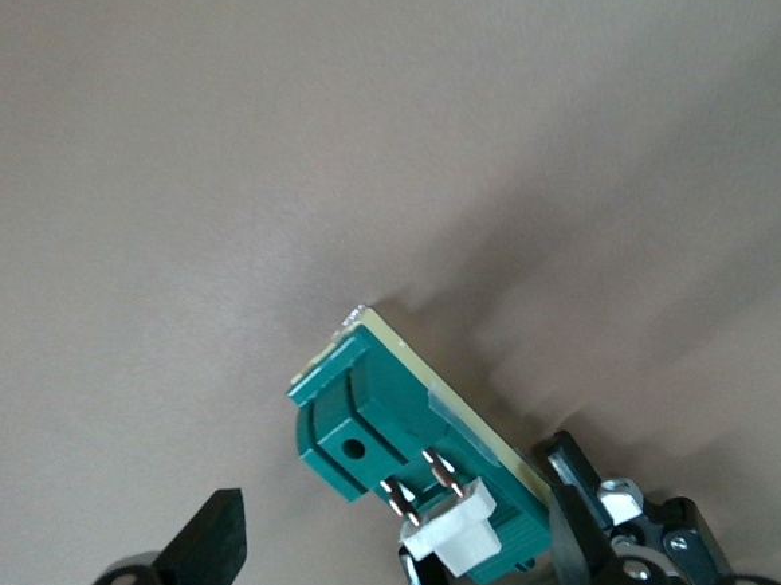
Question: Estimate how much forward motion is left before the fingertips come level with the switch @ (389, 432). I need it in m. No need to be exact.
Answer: 0.02 m

